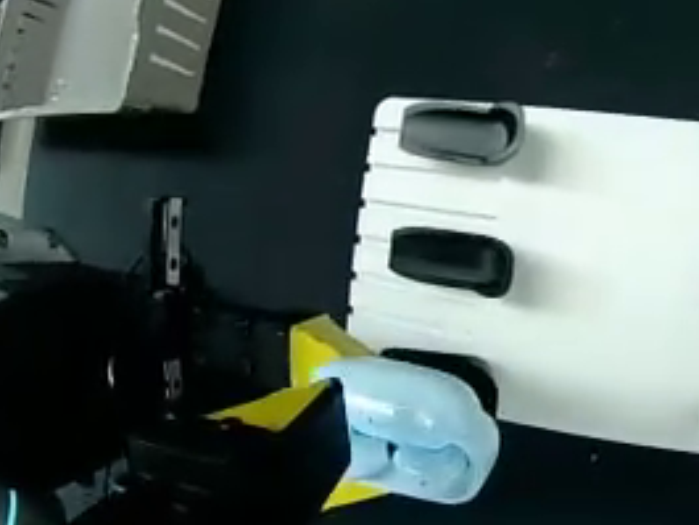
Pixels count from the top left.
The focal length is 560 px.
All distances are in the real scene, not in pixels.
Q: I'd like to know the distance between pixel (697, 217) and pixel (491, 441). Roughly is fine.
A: Approx. 15 cm
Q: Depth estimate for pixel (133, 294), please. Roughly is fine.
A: Approx. 20 cm
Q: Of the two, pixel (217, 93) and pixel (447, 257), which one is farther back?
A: Pixel (217, 93)
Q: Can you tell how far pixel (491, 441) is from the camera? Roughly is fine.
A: Approx. 14 cm
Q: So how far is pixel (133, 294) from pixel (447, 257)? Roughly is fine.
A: Approx. 14 cm
